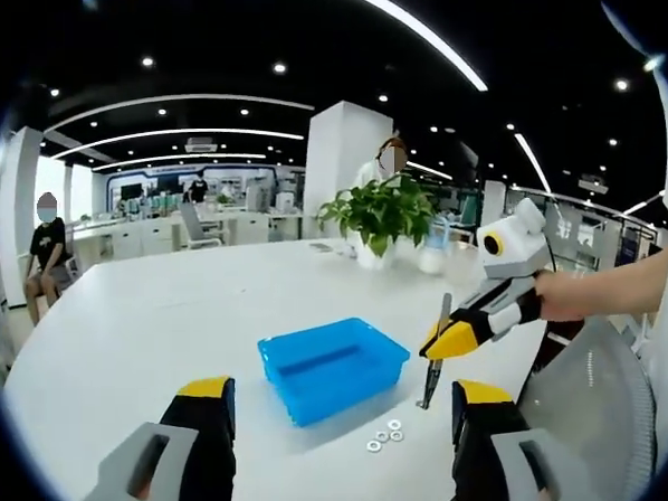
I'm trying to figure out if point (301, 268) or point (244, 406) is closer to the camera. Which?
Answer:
point (244, 406)
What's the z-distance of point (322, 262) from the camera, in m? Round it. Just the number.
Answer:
0.88
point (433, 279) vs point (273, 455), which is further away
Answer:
point (433, 279)
